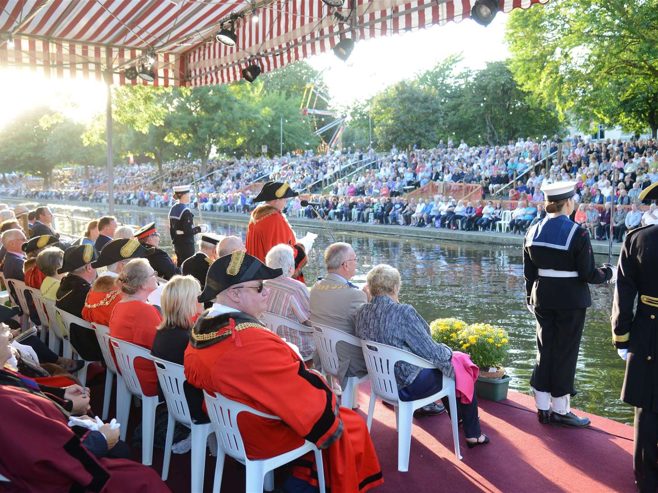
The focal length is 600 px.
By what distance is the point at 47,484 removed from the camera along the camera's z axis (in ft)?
7.19

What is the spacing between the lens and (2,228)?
796 centimetres

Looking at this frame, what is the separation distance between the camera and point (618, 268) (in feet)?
11.4

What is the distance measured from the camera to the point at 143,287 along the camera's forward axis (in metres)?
3.86

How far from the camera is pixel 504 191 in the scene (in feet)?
74.8

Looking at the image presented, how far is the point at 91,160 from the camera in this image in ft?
192

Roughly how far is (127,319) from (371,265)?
11025mm

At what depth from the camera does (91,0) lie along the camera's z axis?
8.02 m

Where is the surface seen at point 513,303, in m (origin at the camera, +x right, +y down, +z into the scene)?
(3.11, 0.97, 9.99)

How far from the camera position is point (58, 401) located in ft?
10.4

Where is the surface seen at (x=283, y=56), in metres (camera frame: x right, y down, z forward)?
(-0.70, -2.91, 9.15)

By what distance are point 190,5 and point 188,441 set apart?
21.4 feet

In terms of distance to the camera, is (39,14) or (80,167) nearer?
(39,14)

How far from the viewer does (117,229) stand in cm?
700

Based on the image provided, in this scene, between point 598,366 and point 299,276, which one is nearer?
point 299,276

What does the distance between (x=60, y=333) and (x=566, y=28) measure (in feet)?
71.8

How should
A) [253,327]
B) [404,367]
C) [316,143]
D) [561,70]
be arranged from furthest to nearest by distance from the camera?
[316,143] > [561,70] > [404,367] > [253,327]

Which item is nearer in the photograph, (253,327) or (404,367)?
(253,327)

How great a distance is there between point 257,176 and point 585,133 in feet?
63.2

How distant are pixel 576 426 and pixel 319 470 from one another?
2.26 meters

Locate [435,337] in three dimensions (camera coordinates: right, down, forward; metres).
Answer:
(0.88, 0.75, 4.91)

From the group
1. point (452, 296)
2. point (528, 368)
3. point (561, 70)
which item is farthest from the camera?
point (561, 70)

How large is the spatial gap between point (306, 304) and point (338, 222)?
2094 centimetres
